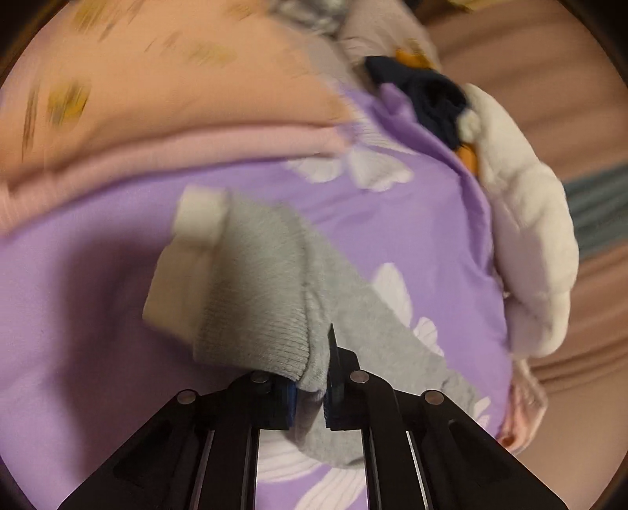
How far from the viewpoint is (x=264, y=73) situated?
10.3cm

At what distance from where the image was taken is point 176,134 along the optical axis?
0.081 m

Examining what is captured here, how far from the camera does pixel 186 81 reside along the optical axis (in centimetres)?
7.4

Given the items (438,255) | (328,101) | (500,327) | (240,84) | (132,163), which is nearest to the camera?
(132,163)

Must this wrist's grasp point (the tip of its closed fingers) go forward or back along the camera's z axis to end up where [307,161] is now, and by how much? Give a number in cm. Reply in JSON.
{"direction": "forward", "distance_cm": 3.9}

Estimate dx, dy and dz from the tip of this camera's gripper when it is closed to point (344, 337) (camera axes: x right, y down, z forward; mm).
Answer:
(20, 9, 20)

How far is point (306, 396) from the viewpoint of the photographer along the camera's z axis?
89mm

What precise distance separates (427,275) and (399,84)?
12.60 inches

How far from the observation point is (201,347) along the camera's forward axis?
80 mm

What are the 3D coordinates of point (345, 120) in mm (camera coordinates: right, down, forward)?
(25, -113, 159)

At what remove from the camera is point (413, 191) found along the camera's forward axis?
23.2 cm

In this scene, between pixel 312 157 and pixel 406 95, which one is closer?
pixel 312 157

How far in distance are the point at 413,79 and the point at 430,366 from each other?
0.431m

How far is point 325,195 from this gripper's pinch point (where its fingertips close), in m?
0.098

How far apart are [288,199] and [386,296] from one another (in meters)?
0.114

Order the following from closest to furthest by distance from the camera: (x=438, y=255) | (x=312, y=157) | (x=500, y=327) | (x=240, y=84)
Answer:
(x=240, y=84) → (x=312, y=157) → (x=438, y=255) → (x=500, y=327)

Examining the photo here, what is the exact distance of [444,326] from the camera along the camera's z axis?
26.9cm

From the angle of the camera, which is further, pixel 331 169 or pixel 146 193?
pixel 331 169

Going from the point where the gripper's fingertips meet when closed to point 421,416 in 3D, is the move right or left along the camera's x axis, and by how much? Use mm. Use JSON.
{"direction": "right", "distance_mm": 35}

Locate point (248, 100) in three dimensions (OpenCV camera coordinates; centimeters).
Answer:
(-3.3, -8.6, 9.8)

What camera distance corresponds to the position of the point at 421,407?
0.064 meters

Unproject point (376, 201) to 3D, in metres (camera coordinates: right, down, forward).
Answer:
(0.059, -0.063, 0.213)

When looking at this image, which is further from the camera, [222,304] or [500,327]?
[500,327]

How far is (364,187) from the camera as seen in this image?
207mm

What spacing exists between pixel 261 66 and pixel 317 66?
0.249 m

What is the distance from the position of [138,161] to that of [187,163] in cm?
2.4

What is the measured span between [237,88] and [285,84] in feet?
0.115
